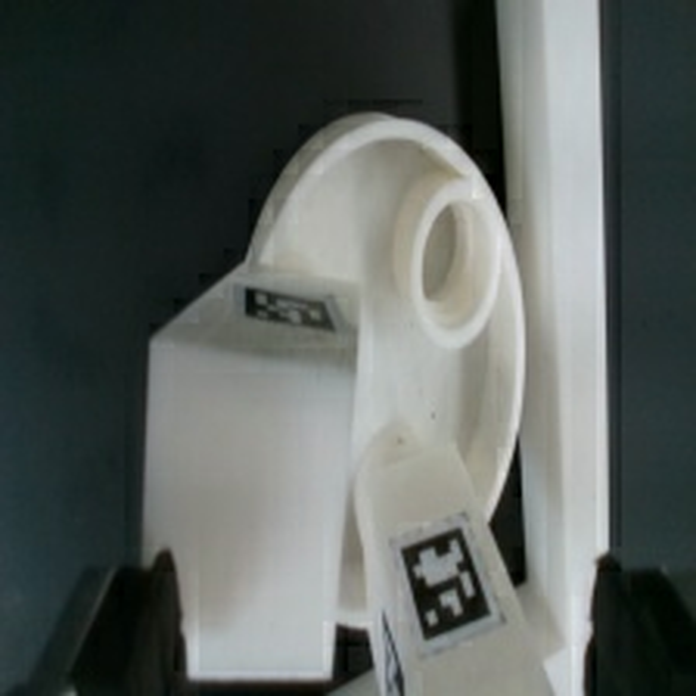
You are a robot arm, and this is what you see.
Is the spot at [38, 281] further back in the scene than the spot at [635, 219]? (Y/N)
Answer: N
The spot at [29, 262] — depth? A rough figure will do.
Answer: 16 centimetres
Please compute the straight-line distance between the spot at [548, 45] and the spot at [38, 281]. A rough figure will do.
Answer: 17 centimetres
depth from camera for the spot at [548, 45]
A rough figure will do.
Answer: 16 centimetres
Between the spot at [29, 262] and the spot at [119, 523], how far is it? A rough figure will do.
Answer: 6 centimetres
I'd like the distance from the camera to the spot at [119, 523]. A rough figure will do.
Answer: 18 centimetres
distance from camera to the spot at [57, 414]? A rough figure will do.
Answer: 17 centimetres
